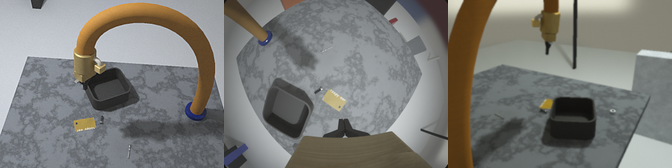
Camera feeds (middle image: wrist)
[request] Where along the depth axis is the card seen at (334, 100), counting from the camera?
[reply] Looks like 33.1 cm.
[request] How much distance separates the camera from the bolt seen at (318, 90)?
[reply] About 31.9 cm from the camera.
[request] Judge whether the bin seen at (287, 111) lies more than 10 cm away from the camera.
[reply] yes
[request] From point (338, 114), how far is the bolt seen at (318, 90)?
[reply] 12.4 cm or so.
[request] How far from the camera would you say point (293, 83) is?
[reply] Estimated at 31.6 cm.
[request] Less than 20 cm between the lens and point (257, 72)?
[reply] no
